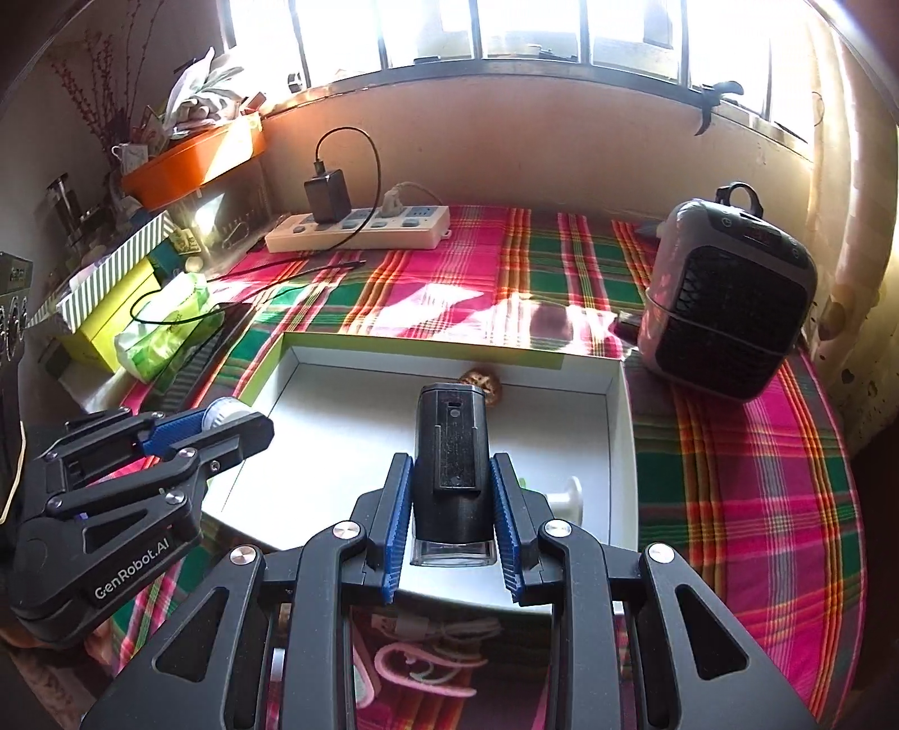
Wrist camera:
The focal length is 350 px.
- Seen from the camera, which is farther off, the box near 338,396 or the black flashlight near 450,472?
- When the box near 338,396 and the black flashlight near 450,472 are compared by camera distance, the farther is the box.
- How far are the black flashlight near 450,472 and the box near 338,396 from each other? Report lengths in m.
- The 3D distance between the black flashlight near 450,472 and the box near 338,396 comes to 0.155 meters.
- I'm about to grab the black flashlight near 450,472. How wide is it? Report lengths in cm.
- To grasp the black flashlight near 450,472, the gripper must open about 2.5 centimeters.
